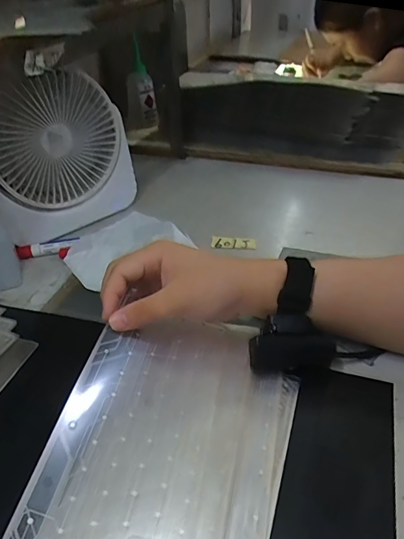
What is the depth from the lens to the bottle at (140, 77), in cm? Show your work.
Edges: (135, 33), (134, 129)
Actual size across the line of sight ≈ 18.8 cm
Apparent size = √((135 - 134)² + (129 - 33)²) = 96 px
Focal length ≈ 420 px
Depth = focal length · actual size / apparent size = 420 · 18.8 / 96 = 82.2 cm
